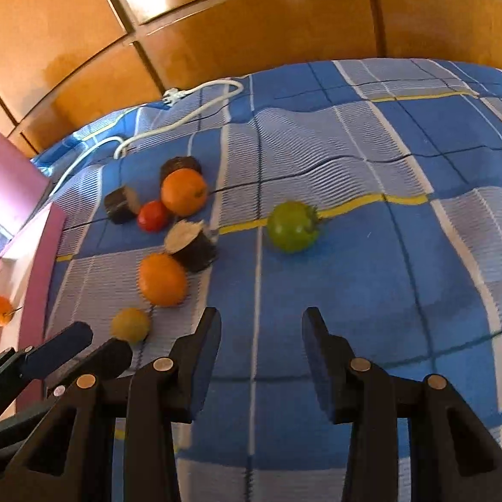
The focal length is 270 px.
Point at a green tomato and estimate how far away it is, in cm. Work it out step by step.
Location: (293, 221)
Edges: (292, 201), (292, 252)
Size in pixels = 252 - 201 = 51 px
Real size ~ 3.0 cm
Depth = focal length * real size / size in pixels = 270 * 3.0 / 51 = 15.9 cm
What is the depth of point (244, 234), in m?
0.188
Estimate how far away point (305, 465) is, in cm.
9.0
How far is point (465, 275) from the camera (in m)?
0.117
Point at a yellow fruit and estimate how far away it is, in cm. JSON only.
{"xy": [129, 326], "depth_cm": 14.7}
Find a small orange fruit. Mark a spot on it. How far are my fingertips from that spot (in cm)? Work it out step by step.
Where the fingertips would meet: at (262, 316), depth ~ 12.9 cm
Small orange fruit: at (184, 189), depth ~ 19.7 cm
Ahead = object depth - fingertip depth = 19.7 - 12.9 = 6.8 cm
Right of the fingertips ~ -6.0 cm
Down from the fingertips ~ -7.9 cm
Total distance = sqrt(ahead**2 + right**2 + down**2) = sqrt(6.8**2 + (-6.0)**2 + (-7.9)**2) = 12.0 cm
